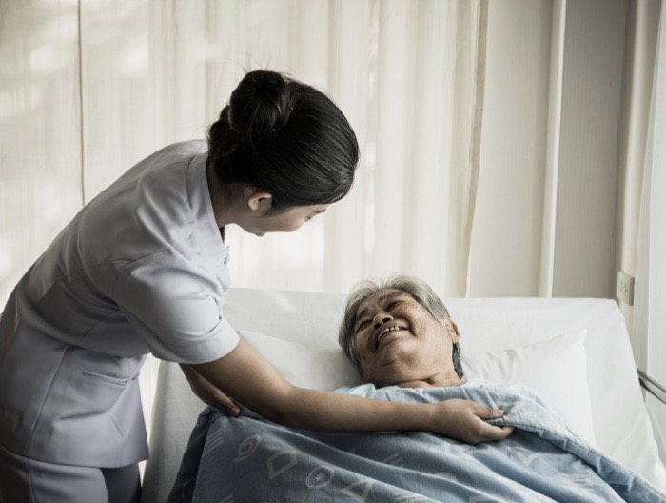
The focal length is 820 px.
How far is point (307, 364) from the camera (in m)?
2.133
